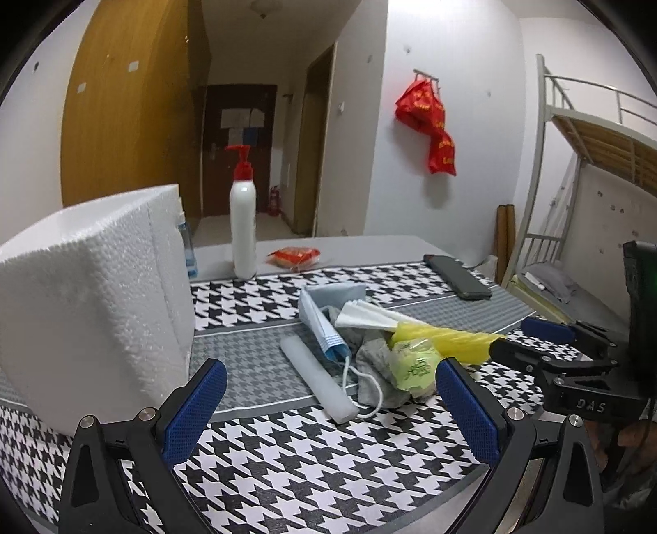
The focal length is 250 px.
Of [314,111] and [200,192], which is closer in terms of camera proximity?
[314,111]

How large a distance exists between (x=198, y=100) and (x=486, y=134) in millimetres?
3092

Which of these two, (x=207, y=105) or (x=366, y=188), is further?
(x=207, y=105)

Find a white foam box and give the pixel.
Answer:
(94, 304)

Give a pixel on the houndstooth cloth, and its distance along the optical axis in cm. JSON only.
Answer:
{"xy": [287, 452], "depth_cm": 15.6}

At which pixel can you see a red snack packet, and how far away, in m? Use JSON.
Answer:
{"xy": [293, 256], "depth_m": 0.415}

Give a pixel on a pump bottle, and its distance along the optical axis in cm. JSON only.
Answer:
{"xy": [242, 222], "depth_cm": 33.2}

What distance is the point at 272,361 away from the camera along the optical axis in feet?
0.783

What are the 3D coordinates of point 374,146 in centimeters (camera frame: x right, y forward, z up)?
(24.6, 123.7, 77.3)

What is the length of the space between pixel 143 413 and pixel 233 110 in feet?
13.058

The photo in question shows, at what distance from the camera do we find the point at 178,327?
189 millimetres

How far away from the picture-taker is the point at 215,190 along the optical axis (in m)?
3.311

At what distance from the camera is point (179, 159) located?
177.5cm

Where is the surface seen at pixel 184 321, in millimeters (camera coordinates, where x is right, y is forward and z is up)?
(-140, 212, -34)

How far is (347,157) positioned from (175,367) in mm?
1682

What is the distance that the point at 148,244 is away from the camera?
0.131 metres

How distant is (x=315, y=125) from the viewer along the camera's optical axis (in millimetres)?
2341

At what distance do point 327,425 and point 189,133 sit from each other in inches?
116.04

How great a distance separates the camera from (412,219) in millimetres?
1546

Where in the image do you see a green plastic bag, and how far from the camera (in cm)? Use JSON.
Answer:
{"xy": [412, 364], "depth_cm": 17.2}

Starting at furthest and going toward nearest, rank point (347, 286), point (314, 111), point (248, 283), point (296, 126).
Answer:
point (296, 126) → point (314, 111) → point (248, 283) → point (347, 286)

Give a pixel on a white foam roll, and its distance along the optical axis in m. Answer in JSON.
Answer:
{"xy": [318, 376], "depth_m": 0.219}

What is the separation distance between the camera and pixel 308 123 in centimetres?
233.9
